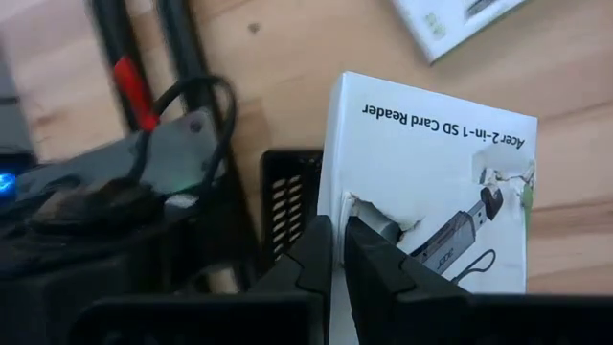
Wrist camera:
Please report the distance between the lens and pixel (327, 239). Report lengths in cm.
8.5 centimeters

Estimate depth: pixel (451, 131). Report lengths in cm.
11.6 centimeters

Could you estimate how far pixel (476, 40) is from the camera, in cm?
21.6 centimeters

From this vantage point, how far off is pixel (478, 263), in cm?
11.6 centimeters

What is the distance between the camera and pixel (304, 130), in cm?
24.5 centimeters

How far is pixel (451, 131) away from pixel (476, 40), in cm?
14.2 centimeters

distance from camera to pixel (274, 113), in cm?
24.7 centimeters

